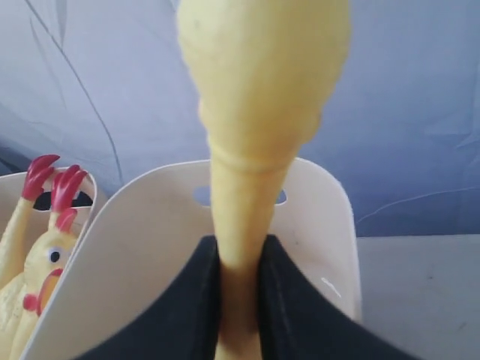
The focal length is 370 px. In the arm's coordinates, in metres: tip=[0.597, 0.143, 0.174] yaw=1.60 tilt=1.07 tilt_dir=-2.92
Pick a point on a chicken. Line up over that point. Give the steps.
Chicken: at (25, 295)
Going straight down, the gripper lands: below the image
Gap right in the image ≈ -0.186 m
Gap up in the image ≈ 0.042 m
Image right, in the arm's axes = (cos(yaw), sin(yaw)) = (cos(1.60), sin(1.60)) = (-0.029, 1.000)
Image up, in the arm's axes = (-sin(yaw), cos(yaw)) = (-1.000, -0.029)
Move = gap right * image right + gap up * image up = -0.186 * (-0.029, 1.000) + 0.042 * (-1.000, -0.029) = (-0.037, -0.187) m
Goal = tip + move = (0.597, 0.143) + (-0.037, -0.187) = (0.560, -0.044) m
Distance to move = sqrt((-0.037)^2 + (-0.187)^2) = 0.191 m
Already lined up (within 0.02 m)? 0.191 >= 0.02, so no
